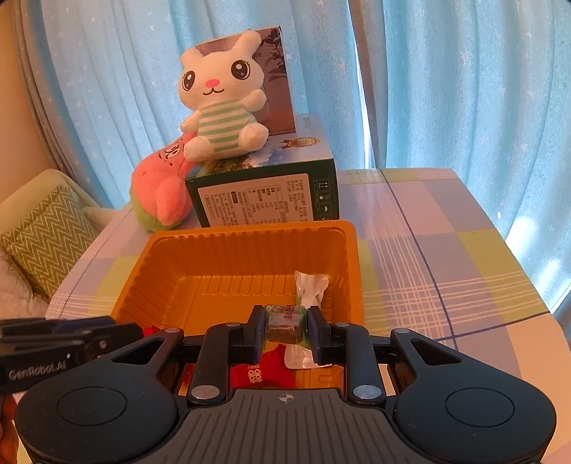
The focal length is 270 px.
Range to the green-wrapped brown candy at (285, 322)? Answer in a sentence.
Seen from the camera, the green-wrapped brown candy at (285, 322) lies at a depth of 5.0 in.
What is the range offset of pixel (481, 248) behind pixel (242, 416)? Answer in a sentence.
The camera's distance to pixel (481, 248) is greater than its distance to pixel (242, 416) by 11.3 in.
Does the camera see pixel (95, 298) at a greater distance than pixel (471, 328)? (Y/N)
Y
Which object, pixel (408, 175) or pixel (104, 299), has more distance to the camera? Answer in a sentence.
Checking pixel (408, 175) against pixel (104, 299), the farther from the camera turns out to be pixel (408, 175).
